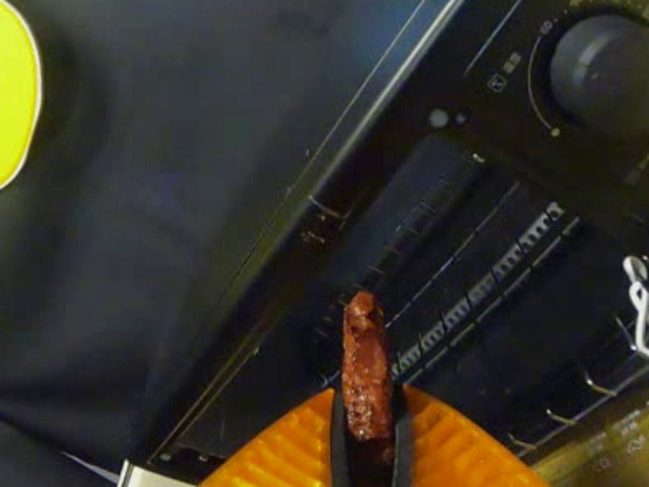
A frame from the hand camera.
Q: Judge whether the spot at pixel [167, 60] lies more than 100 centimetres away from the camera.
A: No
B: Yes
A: A
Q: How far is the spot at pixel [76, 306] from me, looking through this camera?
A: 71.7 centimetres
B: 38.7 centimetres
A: A
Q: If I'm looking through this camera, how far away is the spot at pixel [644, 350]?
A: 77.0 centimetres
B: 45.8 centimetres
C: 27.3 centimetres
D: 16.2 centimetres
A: D
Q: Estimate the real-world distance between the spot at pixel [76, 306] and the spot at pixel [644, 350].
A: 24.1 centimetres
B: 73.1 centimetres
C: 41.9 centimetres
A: B
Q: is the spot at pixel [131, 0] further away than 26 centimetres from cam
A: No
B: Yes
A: B
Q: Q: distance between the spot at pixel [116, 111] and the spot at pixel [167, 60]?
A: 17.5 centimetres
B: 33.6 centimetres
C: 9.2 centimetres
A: C
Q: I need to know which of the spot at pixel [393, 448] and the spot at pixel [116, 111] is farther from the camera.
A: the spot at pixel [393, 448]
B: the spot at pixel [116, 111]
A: B
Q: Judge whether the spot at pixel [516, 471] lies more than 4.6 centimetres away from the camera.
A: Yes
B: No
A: A
